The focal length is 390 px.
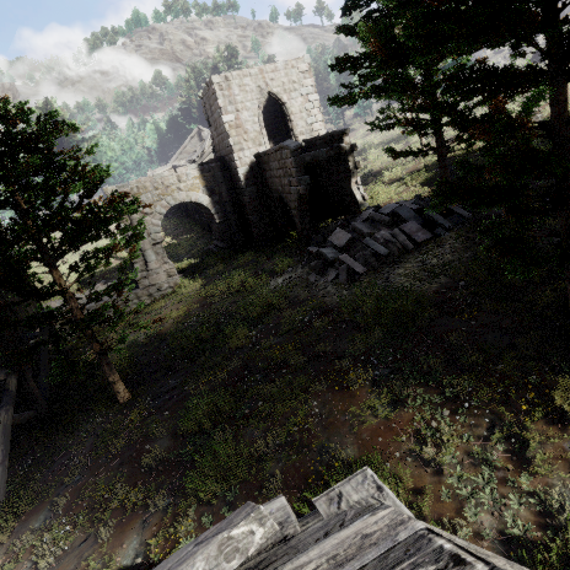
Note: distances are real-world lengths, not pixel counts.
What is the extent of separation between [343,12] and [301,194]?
7.23 m

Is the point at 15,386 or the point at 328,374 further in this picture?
the point at 15,386

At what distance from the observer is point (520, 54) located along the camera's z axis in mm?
5488

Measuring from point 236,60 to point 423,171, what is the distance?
4164 cm

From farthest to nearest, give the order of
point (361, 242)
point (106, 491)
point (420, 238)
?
point (361, 242), point (420, 238), point (106, 491)

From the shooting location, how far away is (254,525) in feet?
6.57

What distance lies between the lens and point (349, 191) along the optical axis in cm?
2005

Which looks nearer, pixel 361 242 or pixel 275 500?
pixel 275 500

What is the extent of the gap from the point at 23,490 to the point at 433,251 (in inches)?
532

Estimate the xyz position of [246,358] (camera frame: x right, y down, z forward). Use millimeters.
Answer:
(-1118, 2044, 11531)

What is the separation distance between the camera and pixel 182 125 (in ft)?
199

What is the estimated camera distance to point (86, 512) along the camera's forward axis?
883 centimetres

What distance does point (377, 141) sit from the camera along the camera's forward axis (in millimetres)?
37820

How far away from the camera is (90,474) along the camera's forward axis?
9.85 metres

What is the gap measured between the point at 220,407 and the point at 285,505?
24.0 feet

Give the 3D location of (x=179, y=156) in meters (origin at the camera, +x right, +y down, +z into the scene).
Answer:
(-12.05, -14.88, 43.90)

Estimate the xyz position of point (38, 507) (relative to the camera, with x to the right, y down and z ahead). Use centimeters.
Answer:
(-579, 518, 968)

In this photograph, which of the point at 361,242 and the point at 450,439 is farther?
the point at 361,242

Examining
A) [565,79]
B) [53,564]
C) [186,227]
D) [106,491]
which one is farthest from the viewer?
[186,227]

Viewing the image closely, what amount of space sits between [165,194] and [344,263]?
45.9ft

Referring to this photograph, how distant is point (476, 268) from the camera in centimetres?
1000

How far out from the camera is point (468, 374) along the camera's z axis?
7.64 metres

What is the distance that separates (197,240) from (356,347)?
24.8 metres
